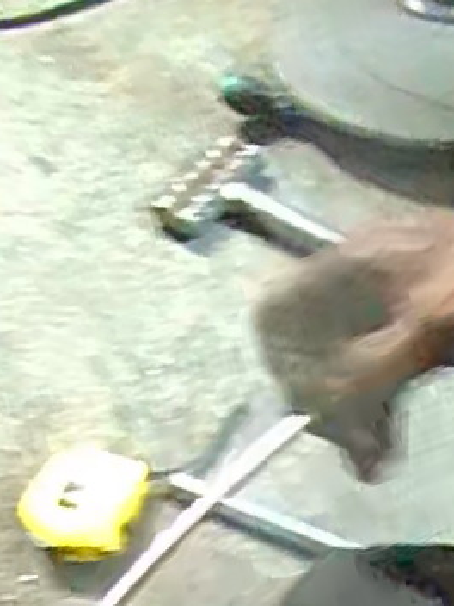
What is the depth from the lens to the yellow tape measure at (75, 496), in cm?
74.4
